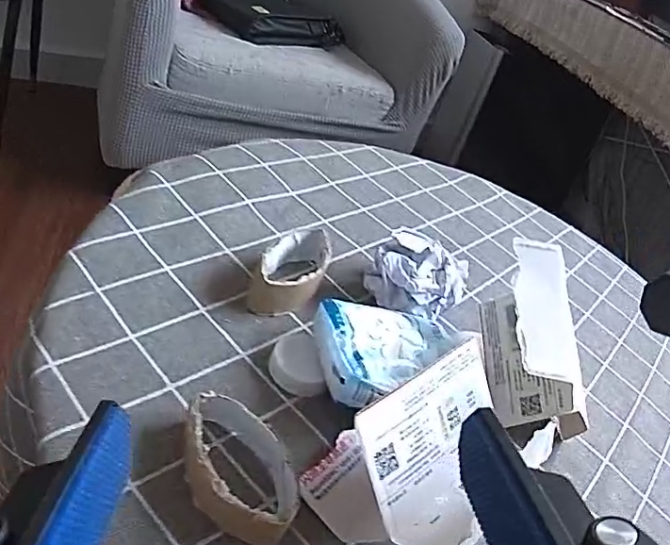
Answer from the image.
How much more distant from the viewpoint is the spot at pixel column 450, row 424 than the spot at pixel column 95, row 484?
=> ~12.1cm
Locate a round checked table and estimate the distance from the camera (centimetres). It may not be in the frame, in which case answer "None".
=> column 628, row 460, 28.5cm
